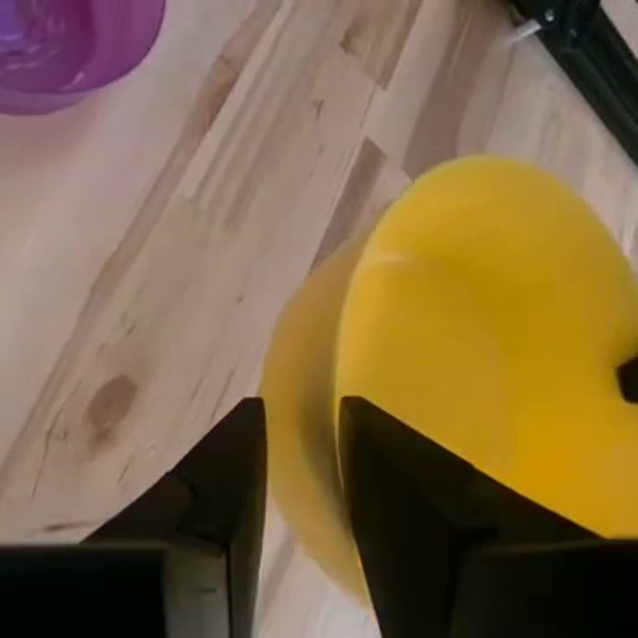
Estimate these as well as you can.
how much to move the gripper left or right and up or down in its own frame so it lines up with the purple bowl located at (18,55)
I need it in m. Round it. left: 0.12 m / up: 0.08 m
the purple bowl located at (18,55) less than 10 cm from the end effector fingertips no
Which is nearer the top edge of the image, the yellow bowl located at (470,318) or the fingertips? the yellow bowl located at (470,318)
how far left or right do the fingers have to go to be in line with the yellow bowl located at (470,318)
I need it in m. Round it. right: 0.06 m
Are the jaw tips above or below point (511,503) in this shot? above
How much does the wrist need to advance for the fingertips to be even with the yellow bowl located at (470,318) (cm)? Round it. 7 cm
